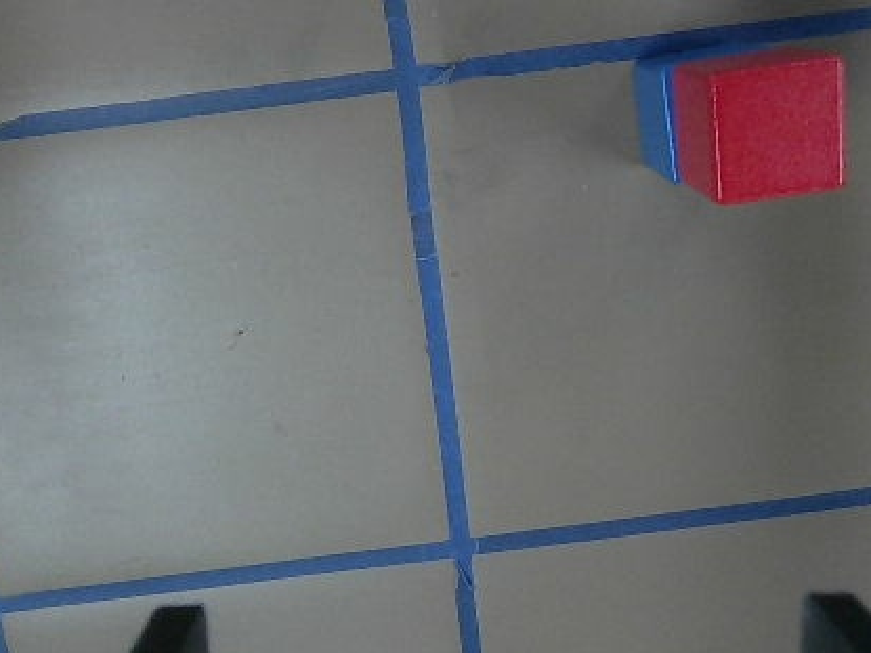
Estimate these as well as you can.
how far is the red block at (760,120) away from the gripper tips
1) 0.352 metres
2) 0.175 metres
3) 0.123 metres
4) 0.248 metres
4
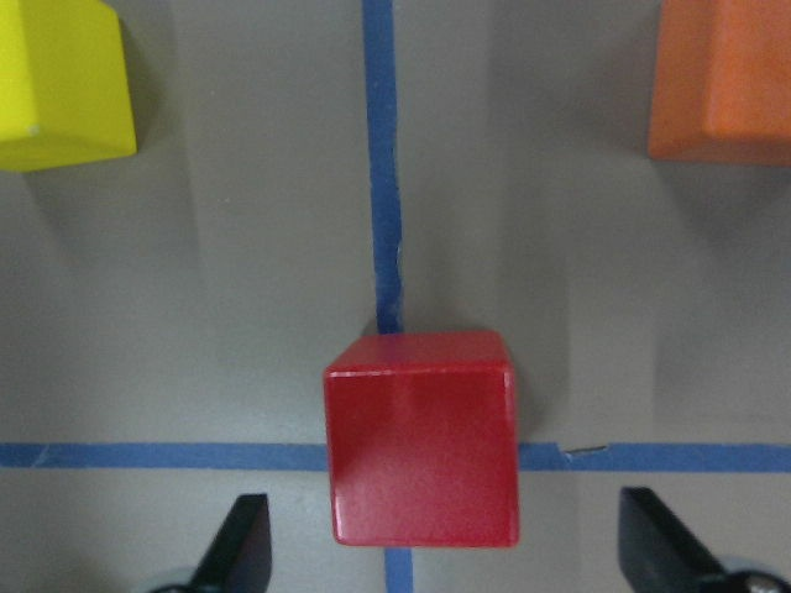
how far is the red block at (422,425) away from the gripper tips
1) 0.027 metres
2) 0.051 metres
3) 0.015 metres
1
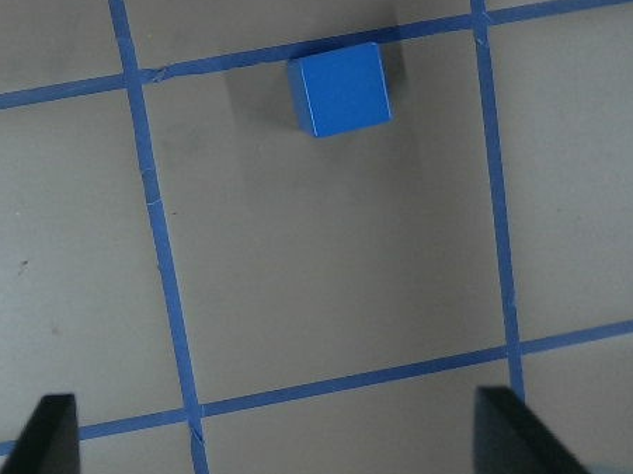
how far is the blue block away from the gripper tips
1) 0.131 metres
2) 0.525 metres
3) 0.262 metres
3
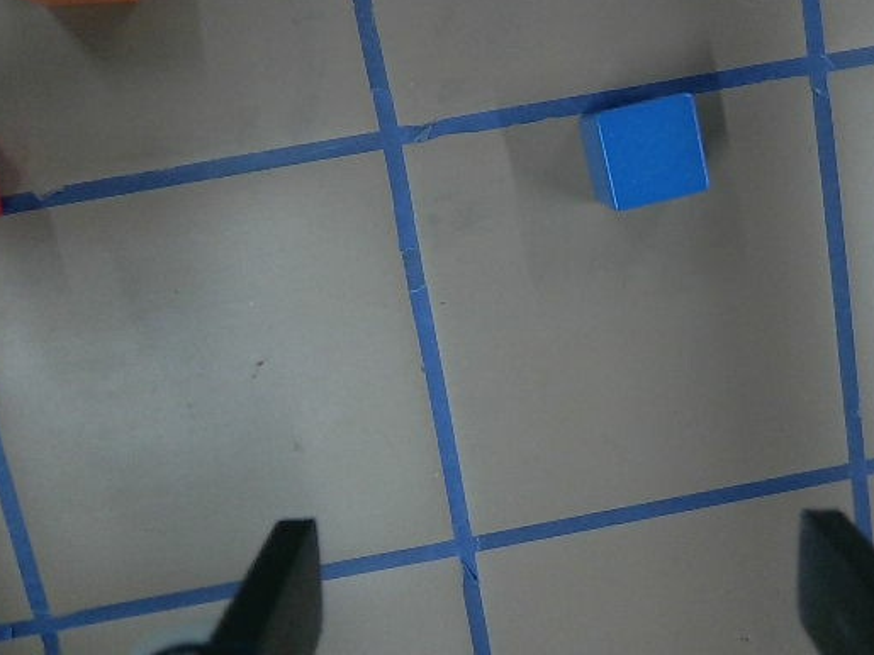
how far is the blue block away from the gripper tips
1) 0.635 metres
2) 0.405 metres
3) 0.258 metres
3
